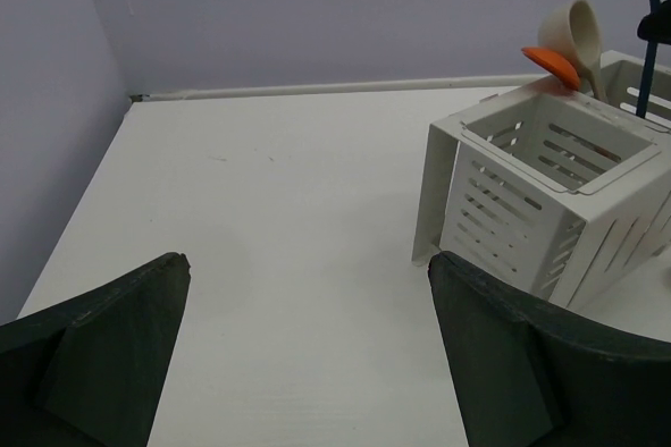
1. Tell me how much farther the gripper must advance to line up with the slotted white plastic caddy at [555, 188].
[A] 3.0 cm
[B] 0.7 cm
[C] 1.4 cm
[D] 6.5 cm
D
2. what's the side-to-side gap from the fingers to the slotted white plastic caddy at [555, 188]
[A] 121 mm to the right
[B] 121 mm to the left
A
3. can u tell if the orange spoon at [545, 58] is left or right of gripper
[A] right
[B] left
A
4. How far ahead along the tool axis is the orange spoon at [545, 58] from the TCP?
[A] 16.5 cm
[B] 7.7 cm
A
